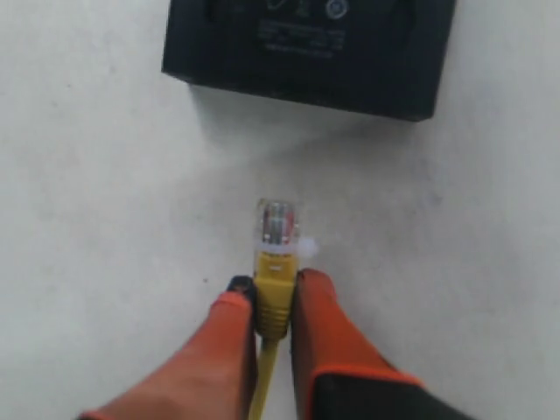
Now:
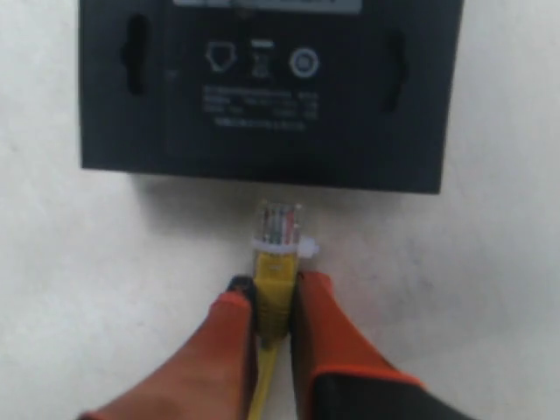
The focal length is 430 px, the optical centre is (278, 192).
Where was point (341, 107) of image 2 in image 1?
[361, 42]
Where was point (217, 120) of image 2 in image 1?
[267, 45]
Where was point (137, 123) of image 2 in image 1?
[208, 44]
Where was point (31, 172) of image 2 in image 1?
[115, 93]
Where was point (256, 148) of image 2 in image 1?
[293, 69]
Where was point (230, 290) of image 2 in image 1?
on the gripper
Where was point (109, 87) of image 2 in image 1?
[191, 15]
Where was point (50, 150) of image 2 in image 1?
[132, 77]
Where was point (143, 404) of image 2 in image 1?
on the gripper
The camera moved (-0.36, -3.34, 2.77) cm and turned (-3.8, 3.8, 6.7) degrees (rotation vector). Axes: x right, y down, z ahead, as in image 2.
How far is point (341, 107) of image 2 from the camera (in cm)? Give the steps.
Same point in image 1: (361, 42)
Lens distortion: small
With the camera's turn undone = (361, 42) rotated by (3.8, -3.8, -6.7) degrees = (314, 4)
Shift in y = 4 - 107 = -103 px
Pixels from centre = 4 - 192 = -188 px
Depth = (focal length * move down - pixels from centre * move ahead) / shift = (430 * (-3.34) - (-188) * 2.77) / (-103) = (-1436.2 - (-520.76)) / (-103) = -915.44 / (-103) = 8.9 cm
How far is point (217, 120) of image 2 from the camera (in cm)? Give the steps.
Same point in image 1: (267, 45)
Lens distortion: small
With the camera's turn undone = (267, 45) rotated by (3.8, -3.8, -6.7) degrees = (218, 16)
Shift in y = 16 - 120 = -104 px
Pixels from centre = 16 - 192 = -176 px
Depth = (focal length * move down - pixels from centre * move ahead) / shift = (430 * (-3.34) - (-176) * 2.77) / (-104) = (-1436.2 - (-487.52)) / (-104) = -948.68 / (-104) = 9.1 cm
